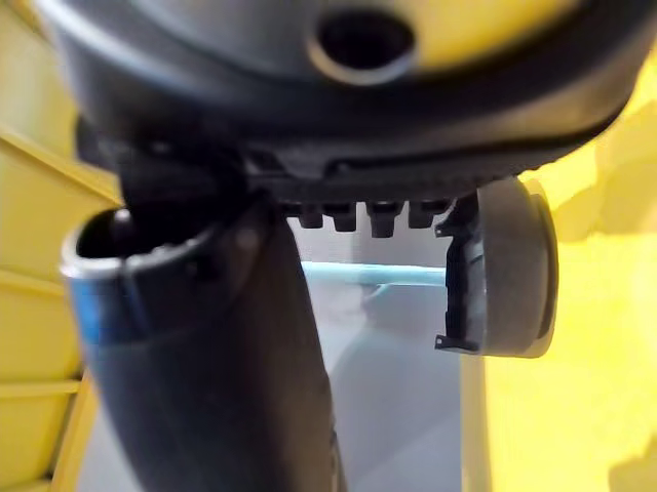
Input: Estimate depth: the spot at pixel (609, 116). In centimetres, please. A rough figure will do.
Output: 7 cm
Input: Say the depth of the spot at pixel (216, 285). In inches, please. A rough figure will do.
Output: 2 in
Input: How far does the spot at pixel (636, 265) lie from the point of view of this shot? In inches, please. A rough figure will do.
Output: 4 in
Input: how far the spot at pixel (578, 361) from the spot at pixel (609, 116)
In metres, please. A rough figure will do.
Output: 0.12 m
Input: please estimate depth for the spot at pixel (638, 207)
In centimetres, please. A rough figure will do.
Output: 11 cm
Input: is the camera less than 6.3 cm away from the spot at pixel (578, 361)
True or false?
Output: False
